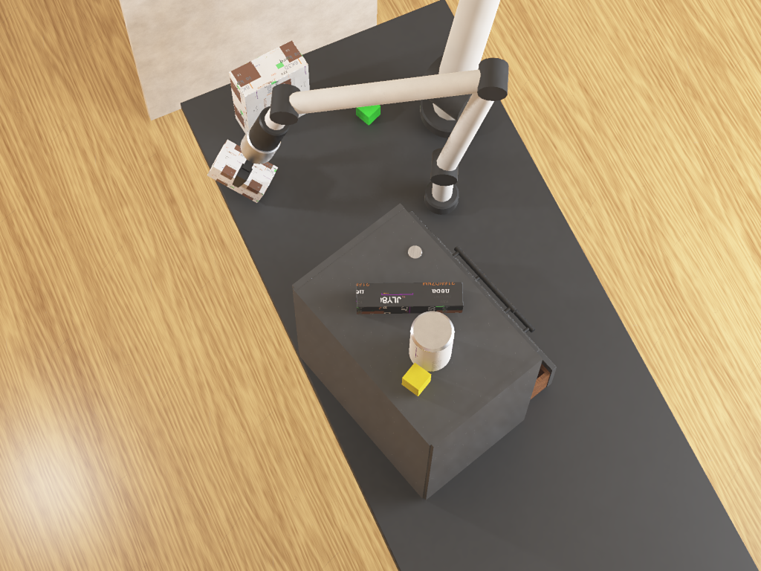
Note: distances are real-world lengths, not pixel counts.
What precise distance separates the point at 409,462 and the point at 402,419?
199 mm

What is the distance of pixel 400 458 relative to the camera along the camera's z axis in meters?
3.116

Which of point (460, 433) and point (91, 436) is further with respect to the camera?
point (91, 436)

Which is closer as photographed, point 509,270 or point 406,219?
point 406,219

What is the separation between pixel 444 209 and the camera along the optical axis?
337.9 centimetres

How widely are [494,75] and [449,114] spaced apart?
0.480m

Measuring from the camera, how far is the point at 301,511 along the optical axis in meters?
3.884

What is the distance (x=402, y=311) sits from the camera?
2.928 metres

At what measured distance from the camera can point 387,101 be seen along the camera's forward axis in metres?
2.995

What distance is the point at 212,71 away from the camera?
4.177 metres

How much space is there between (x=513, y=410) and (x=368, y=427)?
286mm

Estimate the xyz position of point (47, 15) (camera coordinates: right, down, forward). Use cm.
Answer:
(-87.7, -71.0, 437.3)

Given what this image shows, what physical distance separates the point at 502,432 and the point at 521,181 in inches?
22.11

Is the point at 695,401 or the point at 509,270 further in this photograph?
the point at 695,401

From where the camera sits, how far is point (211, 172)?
131.73 inches

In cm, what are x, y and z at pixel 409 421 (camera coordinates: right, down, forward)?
(4.9, 23.4, 286.6)

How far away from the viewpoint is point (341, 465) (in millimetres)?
3926

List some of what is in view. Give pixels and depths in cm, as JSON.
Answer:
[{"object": "box", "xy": [232, 166], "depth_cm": 331.8}]
